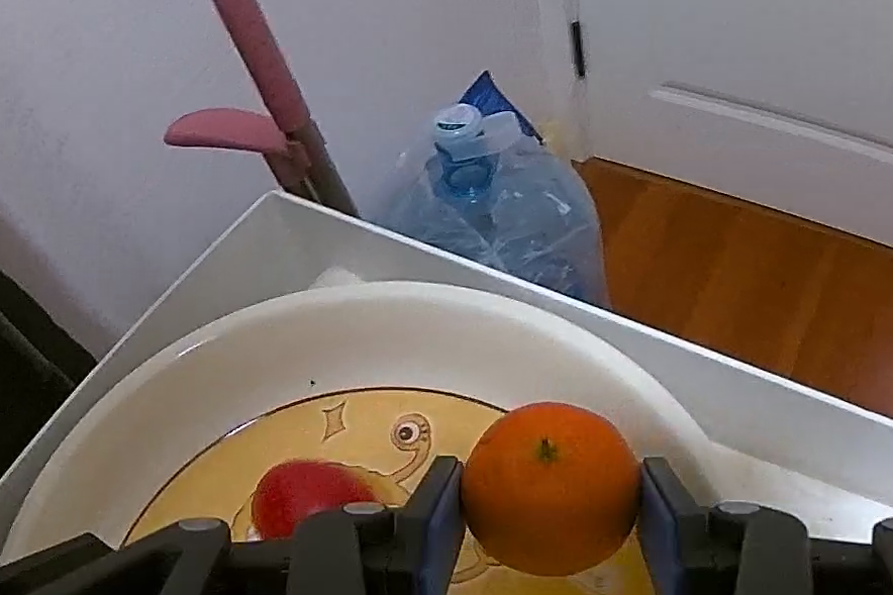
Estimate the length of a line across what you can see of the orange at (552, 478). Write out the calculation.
Actual span ≈ 3.1 cm
Edges: (536, 573), (565, 404)
Span in the image = √((565 − 536)² + (573 − 404)²) = 171 px
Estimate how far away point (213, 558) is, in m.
0.082
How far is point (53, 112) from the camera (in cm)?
55.8
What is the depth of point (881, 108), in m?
1.026
